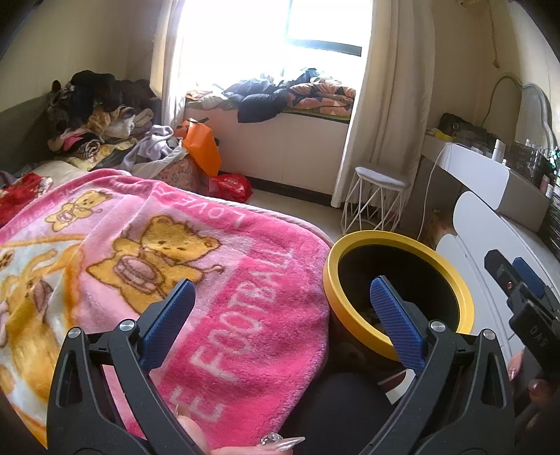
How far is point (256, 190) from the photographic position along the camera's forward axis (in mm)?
1752

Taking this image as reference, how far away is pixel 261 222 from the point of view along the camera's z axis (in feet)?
1.356

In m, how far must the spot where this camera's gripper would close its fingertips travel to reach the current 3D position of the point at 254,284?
0.165

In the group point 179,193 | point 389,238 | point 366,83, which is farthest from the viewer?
point 366,83

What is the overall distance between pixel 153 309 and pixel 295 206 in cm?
152.2

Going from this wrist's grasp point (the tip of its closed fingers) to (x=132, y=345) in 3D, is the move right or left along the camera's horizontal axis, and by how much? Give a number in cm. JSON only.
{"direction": "left", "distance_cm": 5.3}

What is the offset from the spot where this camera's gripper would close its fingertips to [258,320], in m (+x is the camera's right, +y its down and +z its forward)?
(-0.026, 0.080, 0.105)

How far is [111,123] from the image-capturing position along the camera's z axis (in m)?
1.106

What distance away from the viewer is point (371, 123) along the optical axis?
44.65 inches

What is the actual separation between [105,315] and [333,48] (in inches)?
94.61

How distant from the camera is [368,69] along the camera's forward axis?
914 mm

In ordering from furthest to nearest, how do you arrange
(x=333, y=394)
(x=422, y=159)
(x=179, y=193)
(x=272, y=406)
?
(x=422, y=159)
(x=179, y=193)
(x=333, y=394)
(x=272, y=406)

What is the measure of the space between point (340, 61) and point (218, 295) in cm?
225.8

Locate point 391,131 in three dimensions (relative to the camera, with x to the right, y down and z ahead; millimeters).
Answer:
(704, -583, 1148)

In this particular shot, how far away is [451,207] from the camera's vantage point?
1.188m

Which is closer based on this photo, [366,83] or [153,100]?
[366,83]

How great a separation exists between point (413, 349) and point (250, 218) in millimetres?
379

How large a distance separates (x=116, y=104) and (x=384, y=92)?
1860mm

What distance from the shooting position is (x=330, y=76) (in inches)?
51.53

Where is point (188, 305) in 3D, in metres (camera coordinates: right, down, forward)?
(-0.047, 0.042, 0.097)

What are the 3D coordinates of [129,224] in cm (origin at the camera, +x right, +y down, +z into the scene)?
(-28.4, 0.3, 33.7)

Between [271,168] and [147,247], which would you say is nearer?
[147,247]

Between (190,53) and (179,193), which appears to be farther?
(190,53)

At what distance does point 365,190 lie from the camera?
119.6 centimetres

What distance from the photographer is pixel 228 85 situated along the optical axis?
168.6cm

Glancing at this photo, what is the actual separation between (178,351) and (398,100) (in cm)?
149.4

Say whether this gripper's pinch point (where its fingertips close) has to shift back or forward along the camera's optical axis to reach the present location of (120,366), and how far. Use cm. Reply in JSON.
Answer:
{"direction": "back", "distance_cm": 9.0}
